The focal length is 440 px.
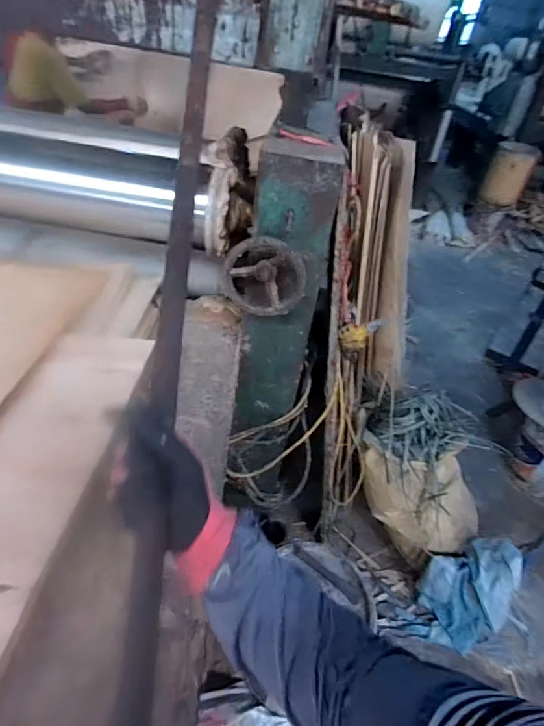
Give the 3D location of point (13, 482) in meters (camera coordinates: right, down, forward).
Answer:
(-0.379, 0.176, 0.644)

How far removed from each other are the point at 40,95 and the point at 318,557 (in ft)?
7.265

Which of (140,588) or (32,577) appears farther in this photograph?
(32,577)

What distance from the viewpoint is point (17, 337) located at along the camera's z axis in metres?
0.894

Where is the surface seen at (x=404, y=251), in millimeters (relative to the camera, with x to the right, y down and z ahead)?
(351, -294, 1160)

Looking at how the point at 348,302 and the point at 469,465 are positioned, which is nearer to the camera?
the point at 348,302

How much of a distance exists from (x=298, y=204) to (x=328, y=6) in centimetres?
31.6

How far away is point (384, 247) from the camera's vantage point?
1.186 m

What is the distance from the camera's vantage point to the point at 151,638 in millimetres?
338

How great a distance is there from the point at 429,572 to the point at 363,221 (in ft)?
3.572

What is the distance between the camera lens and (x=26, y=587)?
0.549 meters

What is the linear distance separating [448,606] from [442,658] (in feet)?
0.476

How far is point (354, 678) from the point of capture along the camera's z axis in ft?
1.118

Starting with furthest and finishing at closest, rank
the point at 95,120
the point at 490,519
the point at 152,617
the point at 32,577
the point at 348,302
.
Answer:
the point at 95,120
the point at 490,519
the point at 348,302
the point at 32,577
the point at 152,617

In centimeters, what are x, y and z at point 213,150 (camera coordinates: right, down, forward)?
(-14.1, -50.9, 105.1)

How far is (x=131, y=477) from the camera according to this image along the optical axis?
359 mm

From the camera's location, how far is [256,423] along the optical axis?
1.164 m

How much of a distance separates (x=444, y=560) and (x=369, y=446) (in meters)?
0.411

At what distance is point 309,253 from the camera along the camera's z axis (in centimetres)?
90.3

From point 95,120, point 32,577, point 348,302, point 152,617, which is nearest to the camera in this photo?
point 152,617

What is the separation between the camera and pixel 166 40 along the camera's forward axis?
840 mm

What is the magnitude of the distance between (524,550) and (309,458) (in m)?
0.724
